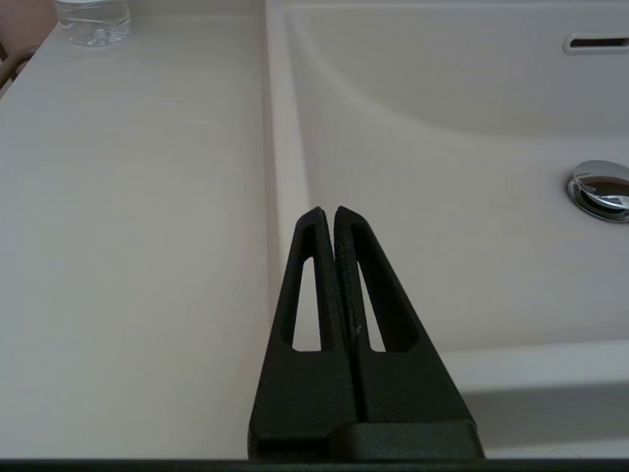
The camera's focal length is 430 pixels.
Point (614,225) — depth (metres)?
0.378 m.

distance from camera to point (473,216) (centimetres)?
37.3 cm.

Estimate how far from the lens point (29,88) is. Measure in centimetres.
37.1 cm.

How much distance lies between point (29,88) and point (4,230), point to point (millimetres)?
180 mm.

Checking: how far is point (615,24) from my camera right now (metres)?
0.391 m.

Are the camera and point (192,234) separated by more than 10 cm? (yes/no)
Yes.

